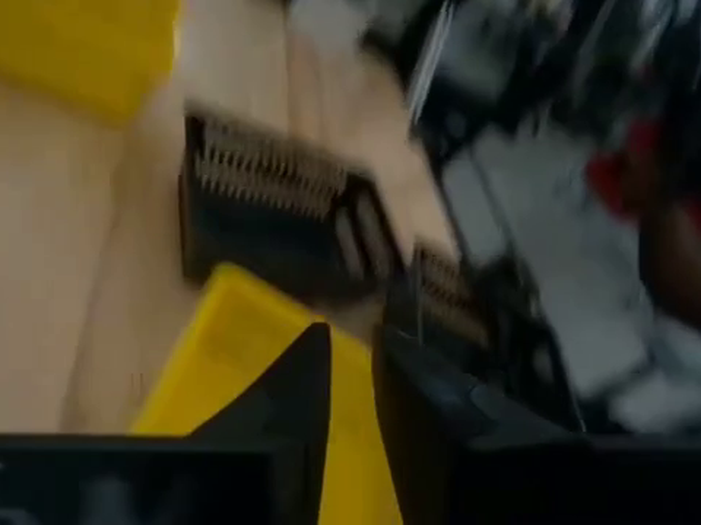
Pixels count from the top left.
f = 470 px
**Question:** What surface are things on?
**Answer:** A light wooden tabletop

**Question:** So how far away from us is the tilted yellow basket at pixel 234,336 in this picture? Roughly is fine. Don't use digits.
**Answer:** twenty-five centimetres

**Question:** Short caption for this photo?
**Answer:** Gripper above a yellow container

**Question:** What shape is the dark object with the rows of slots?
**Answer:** It is boxy and roughly rectangular.

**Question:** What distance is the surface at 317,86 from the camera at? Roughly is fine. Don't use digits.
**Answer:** fifty-five centimetres

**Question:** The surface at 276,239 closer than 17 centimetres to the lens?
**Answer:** no

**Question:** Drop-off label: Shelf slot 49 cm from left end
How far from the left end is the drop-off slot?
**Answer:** 49 cm

